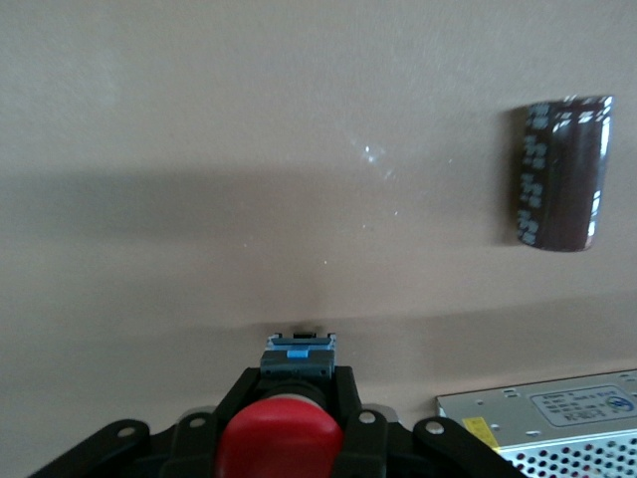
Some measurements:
Operator: When you look at this photo, can you tell me which of the two, the red button at x=282, y=438 or the surface at x=305, y=54, is positioned farther away from the camera that took it?
Robot: The surface at x=305, y=54, it's more distant.
Operator: When you look at this photo, can you tell me which of the two, the surface at x=347, y=406 or the surface at x=493, y=24, is positioned farther away from the camera that took it?
Robot: The surface at x=493, y=24, it's more distant.
Operator: When you look at this photo, can you tell me which of the two, the surface at x=276, y=267 or the surface at x=270, y=70, is positioned farther away from the camera that took it?
Robot: The surface at x=276, y=267, it's more distant.
Operator: What's the distance from my viewpoint to the surface at x=26, y=167?
Robot: 6.4 inches.
